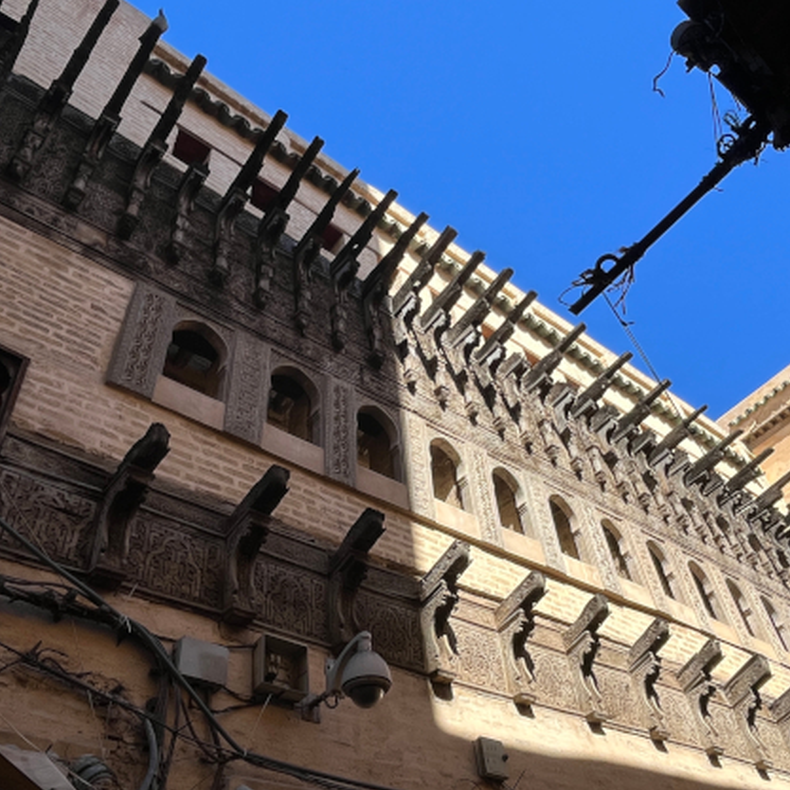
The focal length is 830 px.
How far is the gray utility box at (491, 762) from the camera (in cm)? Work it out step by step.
Edge pixels: (491, 738), (491, 782)
True span ~ 26.5 cm
Span in the image = 782 - 738 = 44 px
Distance = focal length * true span / span in the image = 830 * 26.5 / 44 = 499.9 cm
